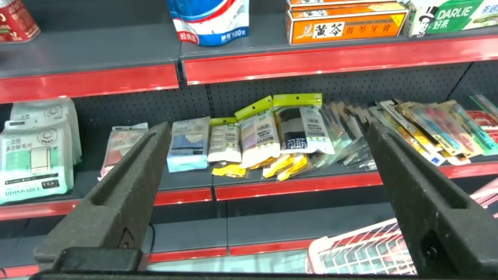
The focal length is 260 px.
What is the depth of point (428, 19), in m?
0.392
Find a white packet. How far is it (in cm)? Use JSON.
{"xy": [36, 176], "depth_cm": 71.7}
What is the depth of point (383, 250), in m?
0.952
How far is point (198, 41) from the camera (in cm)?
42.0
